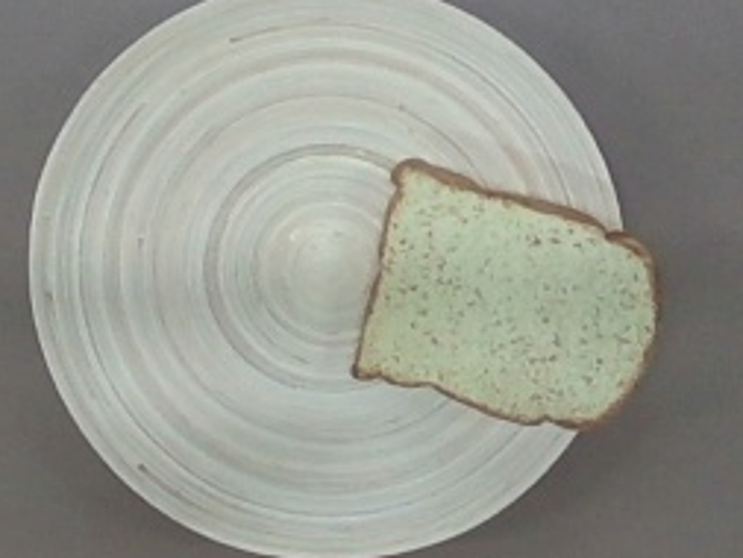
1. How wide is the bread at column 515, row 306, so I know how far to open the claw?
About 138 mm.
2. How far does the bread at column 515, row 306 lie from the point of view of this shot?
About 558 mm.
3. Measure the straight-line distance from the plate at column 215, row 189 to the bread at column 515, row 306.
About 163 mm.
